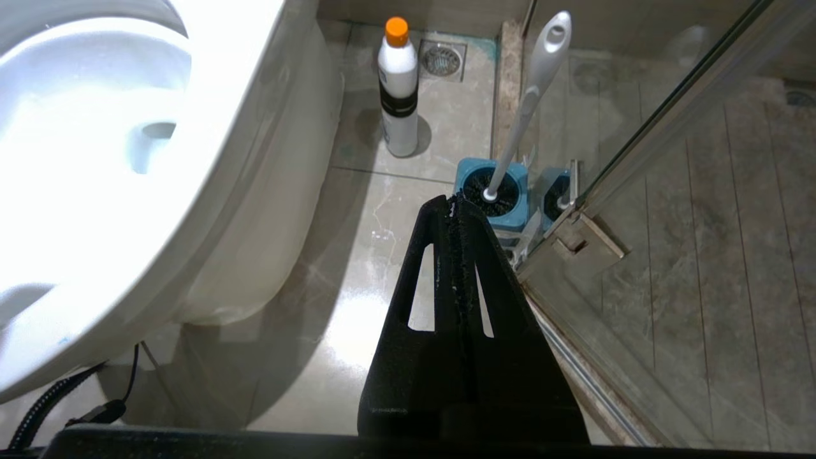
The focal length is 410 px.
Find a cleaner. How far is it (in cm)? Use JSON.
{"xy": [398, 53], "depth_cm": 59.3}
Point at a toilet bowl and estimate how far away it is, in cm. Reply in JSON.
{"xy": [171, 101], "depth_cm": 53.9}
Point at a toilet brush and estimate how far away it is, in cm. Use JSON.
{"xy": [494, 189], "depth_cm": 57.1}
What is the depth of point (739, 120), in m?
0.237
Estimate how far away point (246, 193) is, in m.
0.411
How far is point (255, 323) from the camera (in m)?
0.703
